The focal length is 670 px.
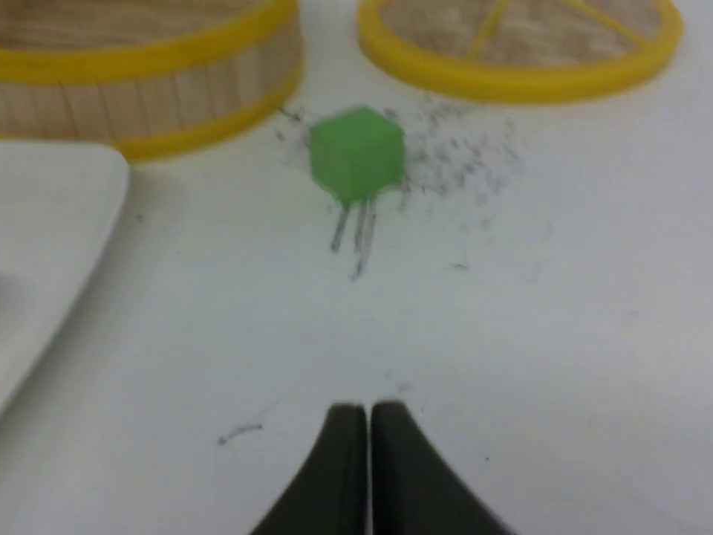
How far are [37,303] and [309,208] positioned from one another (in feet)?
0.428

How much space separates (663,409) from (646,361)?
0.073ft

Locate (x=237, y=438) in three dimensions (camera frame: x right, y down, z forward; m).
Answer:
(-0.042, 0.060, 0.237)

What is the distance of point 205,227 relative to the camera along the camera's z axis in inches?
12.78

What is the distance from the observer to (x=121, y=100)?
339 mm

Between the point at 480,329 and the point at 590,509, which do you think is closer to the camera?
the point at 590,509

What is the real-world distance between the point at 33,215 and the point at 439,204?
0.197 m

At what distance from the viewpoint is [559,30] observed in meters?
0.419

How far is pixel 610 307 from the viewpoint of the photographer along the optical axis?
0.926 feet

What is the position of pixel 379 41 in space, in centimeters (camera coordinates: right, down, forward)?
(1.5, -14.5, 43.5)

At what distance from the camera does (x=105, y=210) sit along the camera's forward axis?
30.5cm

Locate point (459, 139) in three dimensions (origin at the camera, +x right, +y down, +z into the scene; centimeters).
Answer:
(5.7, -7.1, 37.8)

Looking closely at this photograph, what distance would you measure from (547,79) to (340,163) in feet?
0.497

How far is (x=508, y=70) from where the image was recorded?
400 mm

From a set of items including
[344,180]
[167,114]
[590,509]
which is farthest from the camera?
[167,114]

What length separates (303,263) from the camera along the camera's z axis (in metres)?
0.304

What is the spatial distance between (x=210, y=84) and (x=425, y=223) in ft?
0.449

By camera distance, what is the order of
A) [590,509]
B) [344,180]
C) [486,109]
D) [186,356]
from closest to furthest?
[590,509] → [186,356] → [344,180] → [486,109]

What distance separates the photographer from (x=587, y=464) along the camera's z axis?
0.750 ft

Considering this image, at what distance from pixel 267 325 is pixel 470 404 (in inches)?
3.45

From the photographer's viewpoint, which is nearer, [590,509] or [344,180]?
[590,509]

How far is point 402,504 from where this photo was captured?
83 mm

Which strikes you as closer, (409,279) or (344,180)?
(409,279)
